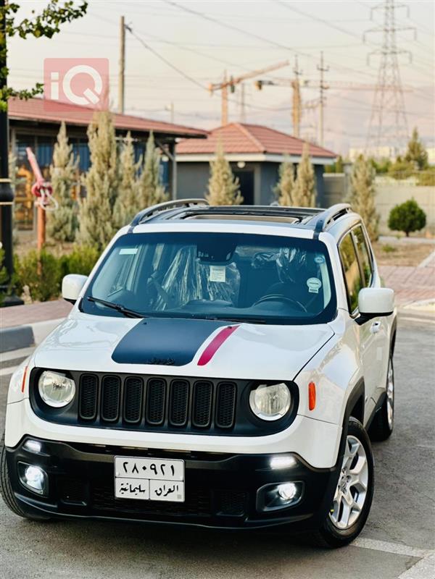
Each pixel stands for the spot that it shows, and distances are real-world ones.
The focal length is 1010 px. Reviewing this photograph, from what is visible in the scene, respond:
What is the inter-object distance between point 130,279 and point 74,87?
26.2 meters

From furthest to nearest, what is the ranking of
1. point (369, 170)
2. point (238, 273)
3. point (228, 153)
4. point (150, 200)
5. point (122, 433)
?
point (228, 153) → point (369, 170) → point (150, 200) → point (238, 273) → point (122, 433)

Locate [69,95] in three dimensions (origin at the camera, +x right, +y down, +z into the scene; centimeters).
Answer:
(-506, -665, 3453)

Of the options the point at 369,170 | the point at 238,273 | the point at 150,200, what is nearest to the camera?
the point at 238,273

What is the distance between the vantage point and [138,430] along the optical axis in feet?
15.5

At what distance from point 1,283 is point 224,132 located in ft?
99.8

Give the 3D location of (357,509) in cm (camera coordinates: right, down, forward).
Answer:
(74, 117, 535)

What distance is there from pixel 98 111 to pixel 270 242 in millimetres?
16063

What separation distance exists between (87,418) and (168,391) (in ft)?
1.38

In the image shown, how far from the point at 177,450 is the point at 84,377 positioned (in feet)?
1.98

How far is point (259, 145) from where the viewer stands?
40.4 meters

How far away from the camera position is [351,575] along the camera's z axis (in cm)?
492

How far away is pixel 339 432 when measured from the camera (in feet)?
16.3

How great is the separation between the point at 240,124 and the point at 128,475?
40.3m

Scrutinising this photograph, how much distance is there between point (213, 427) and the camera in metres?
4.71

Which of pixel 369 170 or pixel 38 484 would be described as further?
pixel 369 170

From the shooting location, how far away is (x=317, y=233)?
619 centimetres

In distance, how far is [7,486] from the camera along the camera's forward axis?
5.23m

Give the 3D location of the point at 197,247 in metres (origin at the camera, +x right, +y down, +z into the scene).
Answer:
(-0.12, -0.26, 6.23)

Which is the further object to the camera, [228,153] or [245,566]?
[228,153]

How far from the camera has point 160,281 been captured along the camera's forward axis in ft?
20.2

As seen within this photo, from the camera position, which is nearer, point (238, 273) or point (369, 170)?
point (238, 273)

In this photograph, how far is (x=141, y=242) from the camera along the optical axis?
6379 millimetres
